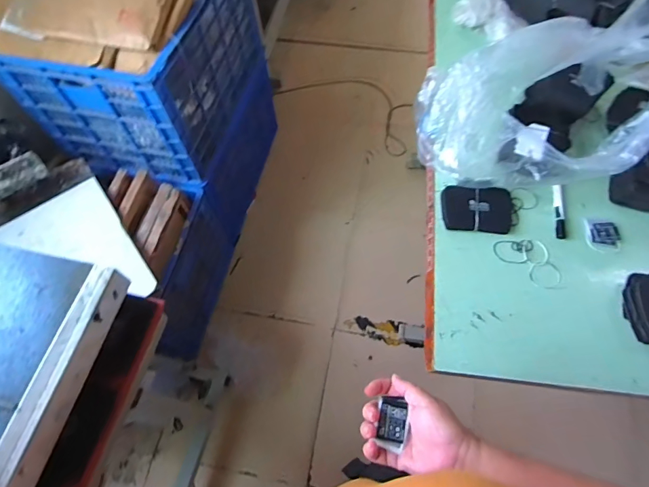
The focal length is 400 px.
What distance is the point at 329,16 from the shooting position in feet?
7.818

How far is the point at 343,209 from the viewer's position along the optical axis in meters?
1.734

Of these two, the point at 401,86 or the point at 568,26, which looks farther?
the point at 401,86

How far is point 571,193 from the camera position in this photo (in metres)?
0.814

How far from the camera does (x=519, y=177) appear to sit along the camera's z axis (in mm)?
749

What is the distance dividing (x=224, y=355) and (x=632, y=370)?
113.4 cm

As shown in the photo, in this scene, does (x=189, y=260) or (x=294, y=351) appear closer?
(x=189, y=260)

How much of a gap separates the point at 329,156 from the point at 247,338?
91.9cm

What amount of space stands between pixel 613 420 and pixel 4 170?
204.0cm

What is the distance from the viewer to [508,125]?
30.44 inches

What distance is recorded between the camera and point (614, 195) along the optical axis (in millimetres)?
810

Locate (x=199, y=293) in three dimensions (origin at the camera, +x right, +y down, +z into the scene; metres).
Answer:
(-0.428, 0.170, 1.372)

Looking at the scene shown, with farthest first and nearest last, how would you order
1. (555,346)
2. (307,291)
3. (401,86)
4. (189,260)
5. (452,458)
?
(401,86), (307,291), (189,260), (555,346), (452,458)

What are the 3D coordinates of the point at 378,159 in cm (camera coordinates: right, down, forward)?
(25.0, -38.9, 184.1)

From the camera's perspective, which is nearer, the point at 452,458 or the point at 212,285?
the point at 452,458

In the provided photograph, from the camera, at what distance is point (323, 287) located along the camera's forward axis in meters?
1.584

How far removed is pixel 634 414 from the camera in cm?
133.0

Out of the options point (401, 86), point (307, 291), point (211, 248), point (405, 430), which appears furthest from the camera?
point (401, 86)

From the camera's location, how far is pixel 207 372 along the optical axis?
1.357 metres

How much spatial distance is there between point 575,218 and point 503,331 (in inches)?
11.45

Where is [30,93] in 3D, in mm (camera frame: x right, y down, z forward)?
(-796, -404, 1093)

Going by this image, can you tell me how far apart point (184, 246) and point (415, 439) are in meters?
0.990

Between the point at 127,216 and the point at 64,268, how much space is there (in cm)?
66.6
